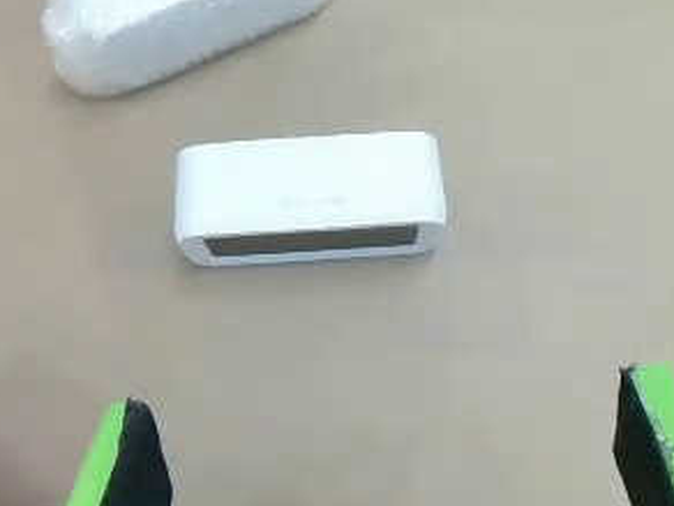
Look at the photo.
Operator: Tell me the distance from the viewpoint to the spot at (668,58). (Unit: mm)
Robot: About 494 mm.
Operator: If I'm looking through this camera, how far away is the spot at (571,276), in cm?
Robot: About 46.4 cm.
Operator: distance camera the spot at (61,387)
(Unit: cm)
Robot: About 45.3 cm.
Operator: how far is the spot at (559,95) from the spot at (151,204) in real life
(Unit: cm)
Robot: About 25.3 cm.
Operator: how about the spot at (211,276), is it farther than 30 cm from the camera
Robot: Yes.
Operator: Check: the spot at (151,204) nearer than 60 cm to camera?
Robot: Yes.
